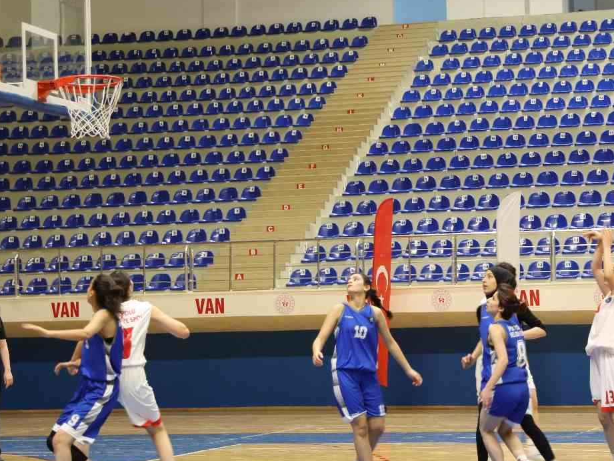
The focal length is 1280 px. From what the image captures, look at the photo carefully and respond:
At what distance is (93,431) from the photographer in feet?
32.5

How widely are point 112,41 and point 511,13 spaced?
10150 mm

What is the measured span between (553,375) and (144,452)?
931 cm

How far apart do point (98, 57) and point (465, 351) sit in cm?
1391

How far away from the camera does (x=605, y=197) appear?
2365cm

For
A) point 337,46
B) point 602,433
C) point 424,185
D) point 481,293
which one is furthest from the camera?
point 337,46

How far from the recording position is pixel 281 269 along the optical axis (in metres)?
24.0

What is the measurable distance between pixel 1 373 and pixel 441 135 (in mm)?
12520

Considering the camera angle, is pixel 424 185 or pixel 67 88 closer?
pixel 67 88

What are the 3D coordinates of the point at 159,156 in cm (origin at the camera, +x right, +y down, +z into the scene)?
(-325, -164, 2836)

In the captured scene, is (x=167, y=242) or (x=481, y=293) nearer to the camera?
(x=481, y=293)

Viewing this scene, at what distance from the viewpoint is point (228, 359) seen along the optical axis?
24593 mm

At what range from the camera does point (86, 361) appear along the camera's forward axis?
32.4 ft

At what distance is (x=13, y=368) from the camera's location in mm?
25650

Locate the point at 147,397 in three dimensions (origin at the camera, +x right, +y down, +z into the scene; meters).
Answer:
(-1.24, 1.30, 10.04)

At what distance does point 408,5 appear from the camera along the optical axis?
105 ft

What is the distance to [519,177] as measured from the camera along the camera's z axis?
81.0ft

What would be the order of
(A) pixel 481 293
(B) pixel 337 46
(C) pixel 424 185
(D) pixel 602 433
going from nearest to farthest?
(D) pixel 602 433 < (A) pixel 481 293 < (C) pixel 424 185 < (B) pixel 337 46

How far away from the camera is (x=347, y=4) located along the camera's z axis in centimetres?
3193

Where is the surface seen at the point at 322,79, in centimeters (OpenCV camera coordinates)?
(36, -357, 3010)

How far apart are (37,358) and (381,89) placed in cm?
977

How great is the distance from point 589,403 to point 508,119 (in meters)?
6.63

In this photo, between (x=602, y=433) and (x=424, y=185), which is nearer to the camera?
(x=602, y=433)
